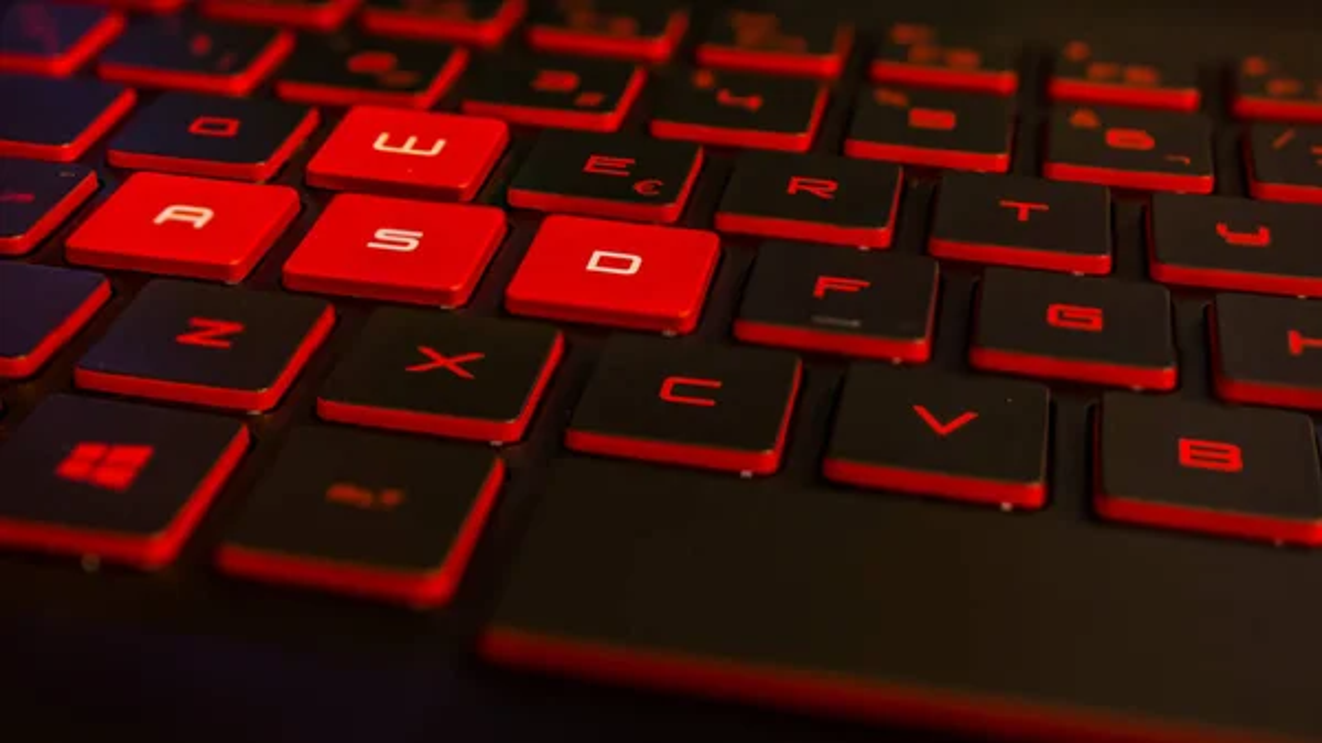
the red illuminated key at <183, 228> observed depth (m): 0.146
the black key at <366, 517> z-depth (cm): 12.2
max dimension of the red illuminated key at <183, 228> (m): 0.018
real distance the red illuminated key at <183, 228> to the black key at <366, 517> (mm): 37
